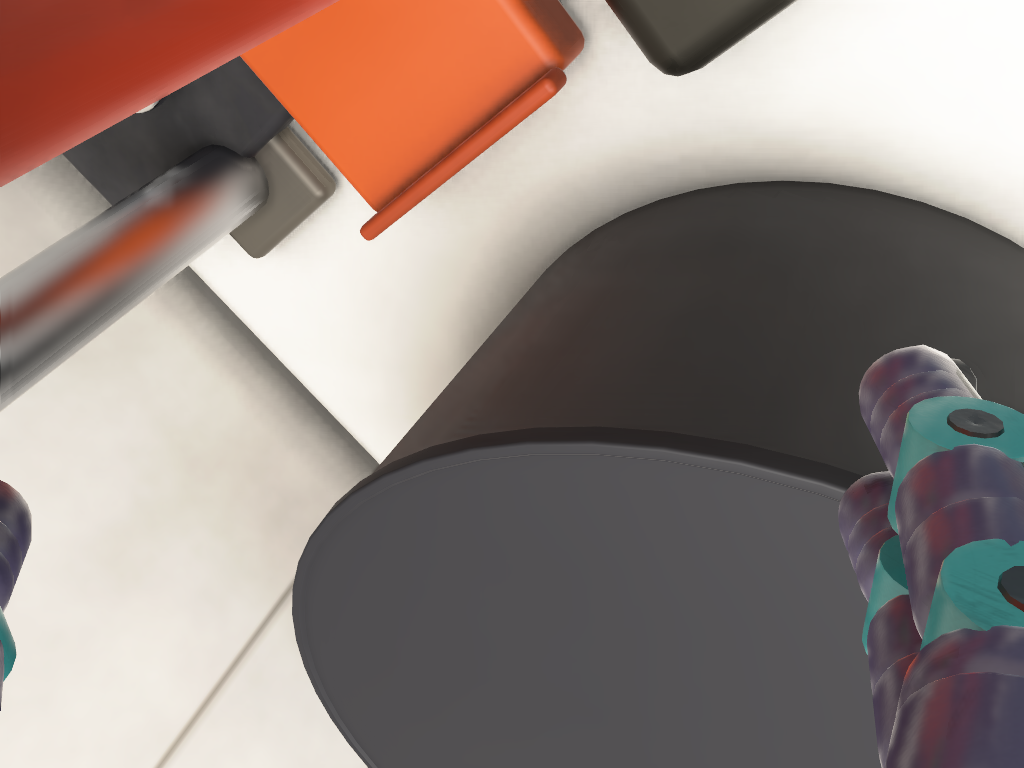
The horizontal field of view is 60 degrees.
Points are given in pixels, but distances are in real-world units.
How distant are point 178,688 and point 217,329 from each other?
28.0 cm

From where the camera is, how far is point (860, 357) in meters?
0.329

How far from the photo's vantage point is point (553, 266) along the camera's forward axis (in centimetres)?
52.3

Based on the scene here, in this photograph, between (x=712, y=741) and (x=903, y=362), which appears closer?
(x=903, y=362)

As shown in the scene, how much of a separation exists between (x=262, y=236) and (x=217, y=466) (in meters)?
0.188

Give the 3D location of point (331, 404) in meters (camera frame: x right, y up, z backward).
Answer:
(-0.150, -0.017, -0.728)

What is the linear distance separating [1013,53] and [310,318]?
1.582ft

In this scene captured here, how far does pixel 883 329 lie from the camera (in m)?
0.346

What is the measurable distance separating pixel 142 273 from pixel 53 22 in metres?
0.437

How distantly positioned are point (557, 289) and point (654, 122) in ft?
0.354

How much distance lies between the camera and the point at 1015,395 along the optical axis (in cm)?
33.1

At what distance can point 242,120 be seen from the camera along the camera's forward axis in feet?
1.782

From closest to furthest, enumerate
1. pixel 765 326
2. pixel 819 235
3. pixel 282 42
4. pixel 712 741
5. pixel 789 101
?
pixel 765 326 → pixel 712 741 → pixel 819 235 → pixel 789 101 → pixel 282 42

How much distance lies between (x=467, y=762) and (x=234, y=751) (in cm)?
21.6

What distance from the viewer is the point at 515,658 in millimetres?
401

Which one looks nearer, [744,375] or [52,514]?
[744,375]

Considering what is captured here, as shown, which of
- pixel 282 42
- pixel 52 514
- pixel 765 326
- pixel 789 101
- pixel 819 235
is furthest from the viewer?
pixel 52 514

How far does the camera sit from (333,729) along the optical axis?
0.668 m

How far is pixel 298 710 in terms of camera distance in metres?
0.654

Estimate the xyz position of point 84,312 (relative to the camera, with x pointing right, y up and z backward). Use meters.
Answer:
(-0.223, 0.037, -0.459)

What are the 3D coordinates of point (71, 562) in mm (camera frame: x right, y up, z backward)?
(-292, -118, -583)

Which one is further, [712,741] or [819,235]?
[819,235]

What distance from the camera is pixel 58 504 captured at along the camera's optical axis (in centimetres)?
59.0
